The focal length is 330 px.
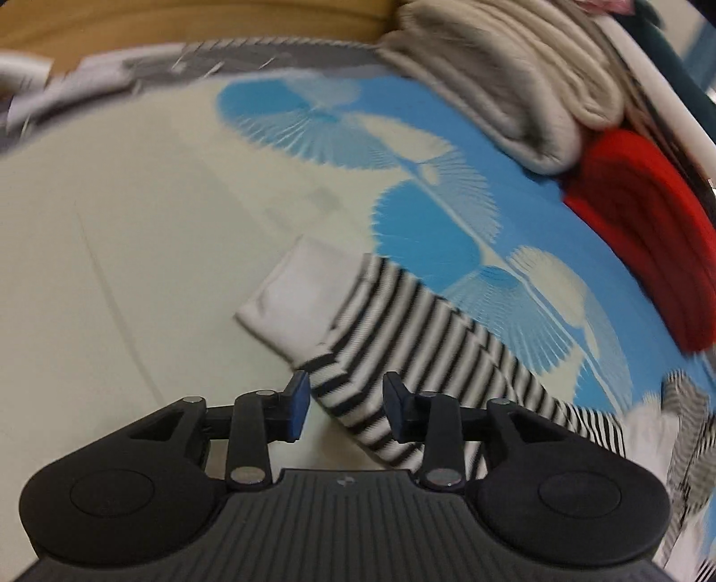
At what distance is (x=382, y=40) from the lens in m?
0.65

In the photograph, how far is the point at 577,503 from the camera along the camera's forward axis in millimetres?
43

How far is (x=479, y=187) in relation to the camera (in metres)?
0.45

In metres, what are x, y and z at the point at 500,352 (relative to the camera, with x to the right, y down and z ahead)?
(0.136, 0.048, 0.276)

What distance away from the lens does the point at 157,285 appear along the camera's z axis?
224 millimetres

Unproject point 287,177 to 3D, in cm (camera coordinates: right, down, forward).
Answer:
(-6.9, -13.1, 33.4)

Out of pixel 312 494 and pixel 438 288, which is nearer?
pixel 312 494

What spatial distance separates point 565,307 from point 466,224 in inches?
6.73

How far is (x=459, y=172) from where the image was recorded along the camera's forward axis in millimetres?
462

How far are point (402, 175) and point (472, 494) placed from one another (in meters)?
0.40

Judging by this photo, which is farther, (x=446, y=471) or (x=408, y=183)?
(x=408, y=183)

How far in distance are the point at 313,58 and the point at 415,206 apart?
0.48m

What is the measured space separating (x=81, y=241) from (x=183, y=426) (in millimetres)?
258

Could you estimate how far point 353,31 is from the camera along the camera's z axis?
1.979 ft

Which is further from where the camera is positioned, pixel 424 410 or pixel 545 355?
pixel 545 355

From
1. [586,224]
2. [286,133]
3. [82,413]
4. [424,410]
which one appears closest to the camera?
[424,410]

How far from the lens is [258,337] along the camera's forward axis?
22.7cm

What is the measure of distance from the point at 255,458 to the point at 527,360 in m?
0.30

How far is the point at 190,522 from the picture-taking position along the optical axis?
0.04 m

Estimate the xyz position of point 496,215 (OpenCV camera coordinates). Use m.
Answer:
(0.203, -0.118, 0.422)

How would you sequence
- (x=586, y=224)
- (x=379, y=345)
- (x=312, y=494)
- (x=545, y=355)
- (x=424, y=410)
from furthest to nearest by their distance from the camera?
(x=586, y=224) > (x=545, y=355) > (x=379, y=345) > (x=424, y=410) > (x=312, y=494)

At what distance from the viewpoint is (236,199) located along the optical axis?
0.29 metres

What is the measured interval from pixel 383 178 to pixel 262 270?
204mm
